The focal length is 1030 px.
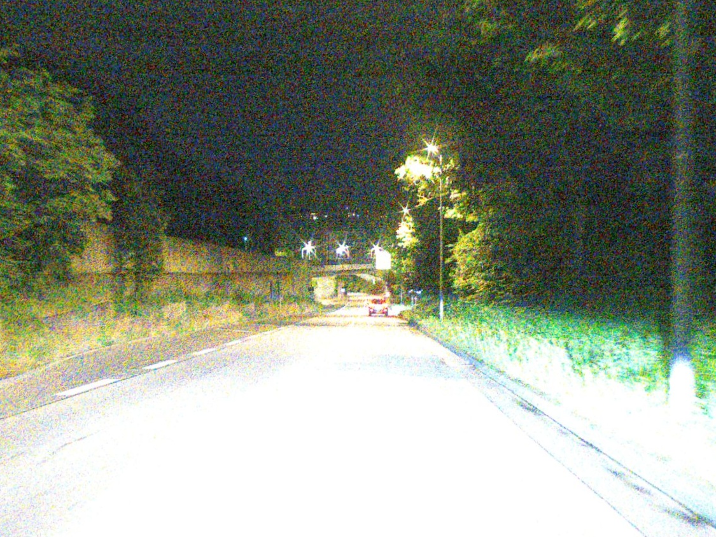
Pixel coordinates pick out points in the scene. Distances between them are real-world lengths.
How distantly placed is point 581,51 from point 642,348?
4920mm

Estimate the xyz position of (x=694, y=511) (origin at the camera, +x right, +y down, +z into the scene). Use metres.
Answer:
(2.47, 1.70, 7.41)

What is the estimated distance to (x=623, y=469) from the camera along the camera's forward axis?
30.8 feet

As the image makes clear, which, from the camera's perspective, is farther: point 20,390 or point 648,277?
point 648,277

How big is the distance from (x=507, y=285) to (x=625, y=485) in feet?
96.7

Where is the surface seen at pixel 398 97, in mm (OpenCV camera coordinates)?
(1301, -5207, 32983)

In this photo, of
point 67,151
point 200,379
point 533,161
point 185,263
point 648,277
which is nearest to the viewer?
point 200,379

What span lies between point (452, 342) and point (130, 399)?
1891 cm

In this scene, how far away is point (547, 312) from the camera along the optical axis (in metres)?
29.5

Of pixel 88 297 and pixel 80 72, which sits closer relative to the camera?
pixel 88 297

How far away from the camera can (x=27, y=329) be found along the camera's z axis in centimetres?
2608

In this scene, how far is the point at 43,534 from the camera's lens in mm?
6719

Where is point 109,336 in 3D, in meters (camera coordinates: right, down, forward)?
(-7.29, 1.91, 30.53)

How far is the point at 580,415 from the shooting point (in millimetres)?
12312

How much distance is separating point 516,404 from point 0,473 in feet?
27.6

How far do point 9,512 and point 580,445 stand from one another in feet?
19.8

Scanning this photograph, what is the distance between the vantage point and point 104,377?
19557mm

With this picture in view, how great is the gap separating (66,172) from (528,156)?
12.1 meters

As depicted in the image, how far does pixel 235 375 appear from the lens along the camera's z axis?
20369mm

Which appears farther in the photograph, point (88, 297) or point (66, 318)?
point (88, 297)

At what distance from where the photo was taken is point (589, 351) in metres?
19.4

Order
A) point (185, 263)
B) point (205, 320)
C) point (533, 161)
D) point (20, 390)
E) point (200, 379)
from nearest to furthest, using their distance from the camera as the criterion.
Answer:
point (20, 390), point (200, 379), point (533, 161), point (205, 320), point (185, 263)

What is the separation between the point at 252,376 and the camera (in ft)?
67.6
